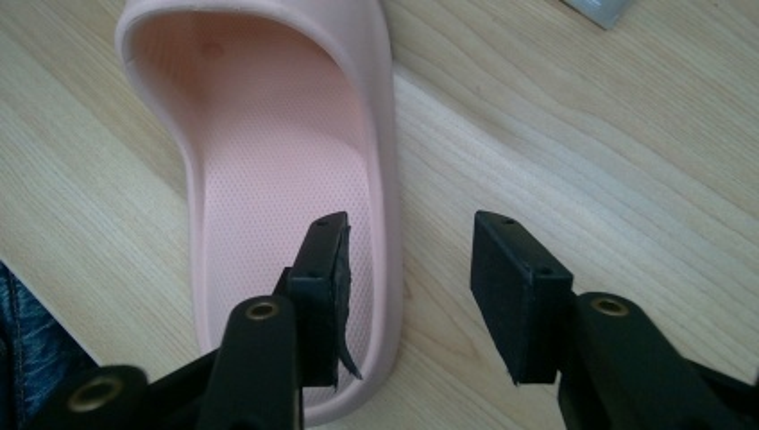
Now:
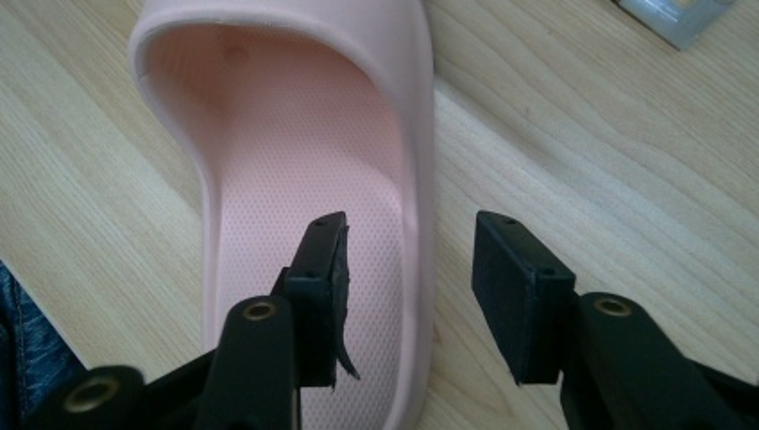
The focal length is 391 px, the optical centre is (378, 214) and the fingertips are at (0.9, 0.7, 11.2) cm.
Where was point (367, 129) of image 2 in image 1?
[334, 110]
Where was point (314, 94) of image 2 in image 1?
[284, 81]
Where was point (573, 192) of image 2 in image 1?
[522, 157]
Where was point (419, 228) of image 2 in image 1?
[384, 193]
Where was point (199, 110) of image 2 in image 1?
[180, 95]
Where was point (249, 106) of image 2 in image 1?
[226, 94]
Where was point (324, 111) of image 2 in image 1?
[294, 96]
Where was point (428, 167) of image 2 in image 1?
[391, 142]
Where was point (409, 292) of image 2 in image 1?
[378, 262]
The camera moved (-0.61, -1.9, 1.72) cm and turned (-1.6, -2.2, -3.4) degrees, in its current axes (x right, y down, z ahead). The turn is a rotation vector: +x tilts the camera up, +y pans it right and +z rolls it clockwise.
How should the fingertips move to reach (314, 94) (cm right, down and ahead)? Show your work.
In image 1: (284, 81)
Lens distortion: small
Without the rotation = (284, 81) rotated by (1.6, 2.2, 3.4) degrees = (307, 65)
Parallax in y = 65 − 94 = -29 px
Pixels from centre = 65 − 214 = -149 px
Depth = (focal length × move down − pixels from centre × move ahead) ÷ parallax = (391 × (-1.9) − (-149) × 1.72) ÷ (-29) = (-742.9 − (-256.28)) ÷ (-29) = -486.62 ÷ (-29) = 16.8 cm
Right of the camera = (x − centre x) × depth ÷ focal length = (314 − 378) × 16.8 ÷ 391 = -2.7 cm
Down from the camera = (y − centre y) × depth ÷ focal length = (94 − 214) × 16.8 ÷ 391 = -5.2 cm
Offset = (right, down, depth) − fingertips = (-2.7, -5.2, 16.8) − (0.9, 0.7, 11.2) = (-3.6, -5.9, 5.6) cm
Is that point where the fingertips would close? no
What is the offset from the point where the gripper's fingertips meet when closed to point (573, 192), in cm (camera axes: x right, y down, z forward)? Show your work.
In image 1: (522, 157)
Lens distortion: small
Without the rotation = (522, 157) rotated by (1.6, 2.2, 3.4) degrees = (543, 154)
Parallax in y = 154 − 192 = -38 px
Pixels from centre = 154 − 214 = -60 px
Depth = (focal length × move down − pixels from centre × move ahead) ÷ parallax = (391 × (-1.9) − (-60) × 1.72) ÷ (-38) = (-742.9 − (-103.2)) ÷ (-38) = -639.7 ÷ (-38) = 16.8 cm
Right of the camera = (x − centre x) × depth ÷ focal length = (573 − 378) × 16.8 ÷ 391 = 8.4 cm
Down from the camera = (y − centre y) × depth ÷ focal length = (192 − 214) × 16.8 ÷ 391 = -0.9 cm
Offset = (right, down, depth) − fingertips = (8.4, -0.9, 16.8) − (0.9, 0.7, 11.2) = (7.5, -1.6, 5.6) cm
Is that point where the fingertips would close? no
